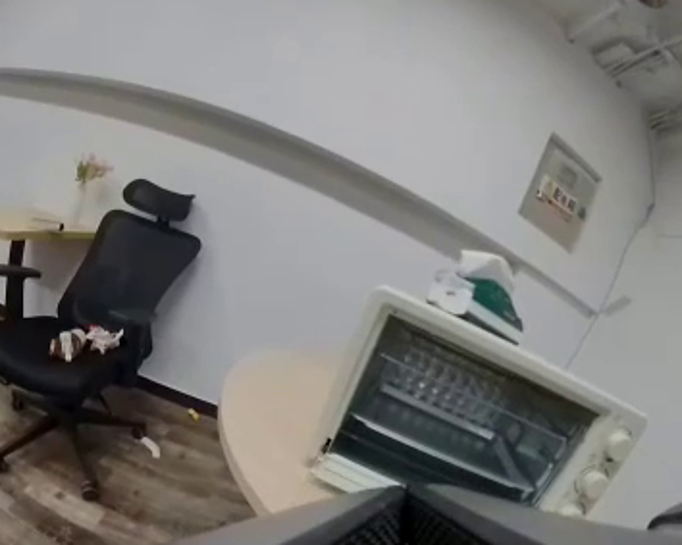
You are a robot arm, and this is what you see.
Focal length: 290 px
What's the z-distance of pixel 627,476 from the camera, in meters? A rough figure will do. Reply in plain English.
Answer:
0.7 m or so.
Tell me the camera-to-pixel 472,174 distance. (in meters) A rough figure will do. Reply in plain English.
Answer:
Depth: 1.3 m.
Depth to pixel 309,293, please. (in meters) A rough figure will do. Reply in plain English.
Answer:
Somewhere near 1.4 m.
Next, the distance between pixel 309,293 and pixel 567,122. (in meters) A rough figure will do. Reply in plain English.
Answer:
approx 1.7 m
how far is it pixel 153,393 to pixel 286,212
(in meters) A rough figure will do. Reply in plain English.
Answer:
My estimate is 1.2 m.
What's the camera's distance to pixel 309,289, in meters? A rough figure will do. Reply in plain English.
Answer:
1.4 m.
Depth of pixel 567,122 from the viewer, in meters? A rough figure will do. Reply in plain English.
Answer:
1.3 m or so.
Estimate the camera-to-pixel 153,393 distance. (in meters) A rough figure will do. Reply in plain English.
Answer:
1.4 m, roughly.
